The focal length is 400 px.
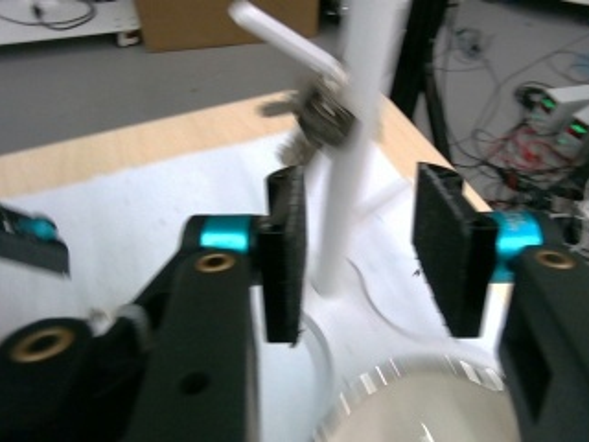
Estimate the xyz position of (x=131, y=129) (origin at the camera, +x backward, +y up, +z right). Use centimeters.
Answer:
(-45.5, 10.0, -17.7)

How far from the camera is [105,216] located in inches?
14.05

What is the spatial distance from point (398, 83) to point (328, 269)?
1.131 metres

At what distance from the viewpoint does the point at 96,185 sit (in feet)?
1.249

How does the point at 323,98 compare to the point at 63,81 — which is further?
the point at 63,81

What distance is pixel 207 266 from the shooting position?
74 mm

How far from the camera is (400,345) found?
27.1 cm

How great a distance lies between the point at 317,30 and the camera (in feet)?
6.174

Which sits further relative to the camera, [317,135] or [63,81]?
[63,81]

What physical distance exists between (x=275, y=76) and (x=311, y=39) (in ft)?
1.063

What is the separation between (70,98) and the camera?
1572 millimetres

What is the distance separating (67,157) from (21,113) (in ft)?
4.459

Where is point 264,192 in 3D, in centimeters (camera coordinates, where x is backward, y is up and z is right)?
(-37.6, 2.7, -2.7)

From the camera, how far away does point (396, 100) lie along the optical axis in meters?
1.303

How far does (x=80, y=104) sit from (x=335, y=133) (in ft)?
5.419

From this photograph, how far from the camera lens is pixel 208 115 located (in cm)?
47.2

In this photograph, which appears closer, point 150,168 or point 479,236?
point 479,236

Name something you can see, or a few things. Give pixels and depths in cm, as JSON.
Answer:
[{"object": "post", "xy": [354, 139], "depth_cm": 17.7}]
